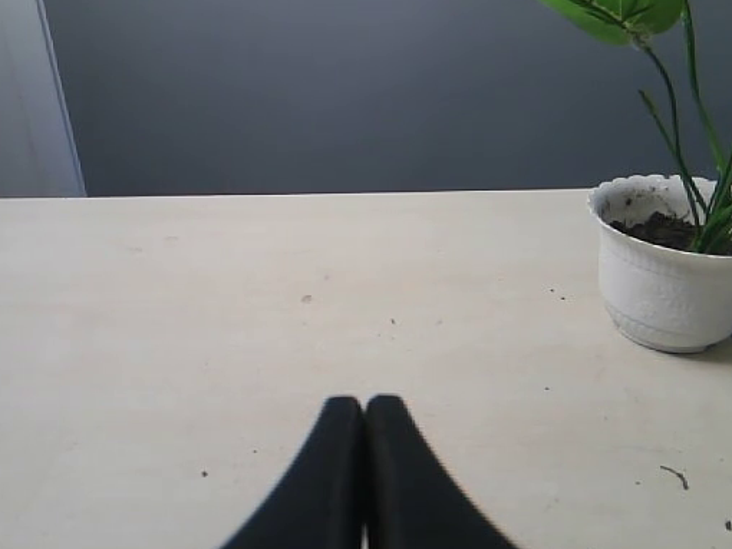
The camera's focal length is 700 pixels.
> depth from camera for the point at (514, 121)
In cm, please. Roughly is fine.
103
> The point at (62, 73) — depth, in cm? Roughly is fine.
100
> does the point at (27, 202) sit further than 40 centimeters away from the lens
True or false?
True
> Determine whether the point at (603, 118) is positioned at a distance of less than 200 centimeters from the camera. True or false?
True
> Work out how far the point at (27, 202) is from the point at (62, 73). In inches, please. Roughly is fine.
15
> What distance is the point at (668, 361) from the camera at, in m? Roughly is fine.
0.48
